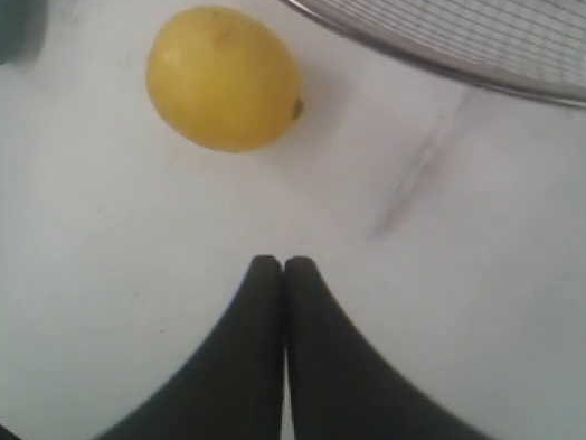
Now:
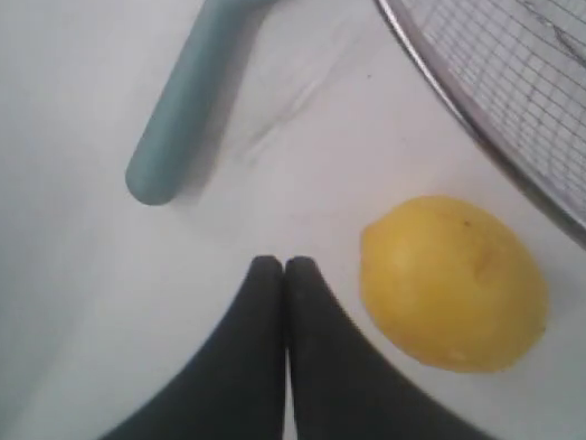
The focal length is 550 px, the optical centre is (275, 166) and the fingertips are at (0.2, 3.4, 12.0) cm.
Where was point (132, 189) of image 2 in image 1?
out of view
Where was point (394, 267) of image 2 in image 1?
[165, 61]
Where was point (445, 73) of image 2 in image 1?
out of view
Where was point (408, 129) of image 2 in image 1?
out of view
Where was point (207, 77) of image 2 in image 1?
out of view
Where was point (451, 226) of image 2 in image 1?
[203, 19]
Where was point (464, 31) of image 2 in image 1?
out of view
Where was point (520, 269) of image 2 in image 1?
[262, 45]
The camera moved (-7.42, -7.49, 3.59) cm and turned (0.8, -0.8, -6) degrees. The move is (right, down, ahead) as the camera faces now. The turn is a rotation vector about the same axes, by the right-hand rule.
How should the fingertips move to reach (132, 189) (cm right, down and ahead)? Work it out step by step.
Same point in image 1: out of view, so can't triangulate
Depth by eye ≈ 22.8 cm
Right of the camera = (x − centre x) × depth / focal length = (132 − 275) × 22.8 / 550 = -5.9 cm
Down from the camera = (y − centre y) × depth / focal length = (189 − 166) × 22.8 / 550 = 1.0 cm
Offset = (right, down, depth) − fingertips = (-5.9, 1.0, 22.8) − (0.2, 3.4, 12.0) = (-6.1, -2.4, 10.8) cm
Between the fingers? no
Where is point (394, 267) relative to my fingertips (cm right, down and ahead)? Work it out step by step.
Same point in image 1: (165, 61)
Lens distortion: small
Corrected for the turn = (165, 61) rotated by (-0.8, 0.8, 6) degrees = (184, 59)
Parallax in x = 184 − 394 = -210 px
Pixels from centre = 184 − 275 = -91 px
Depth = (focal length × move right − pixels from centre × move ahead) / parallax = (550 × (-7.42) − (-91) × 3.59) / (-210) = (-4081 − (-326.69)) / (-210) = -3754.31 / (-210) = 17.9 cm
Right of the camera = (x − centre x) × depth / focal length = (394 − 275) × 17.9 / 550 = 3.9 cm
Down from the camera = (y − centre y) × depth / focal length = (267 − 166) × 17.9 / 550 = 3.3 cm
Offset = (right, down, depth) − fingertips = (3.9, 3.3, 17.9) − (0.2, 3.4, 12.0) = (3.7, -0.1, 5.9) cm
Between the fingers? no
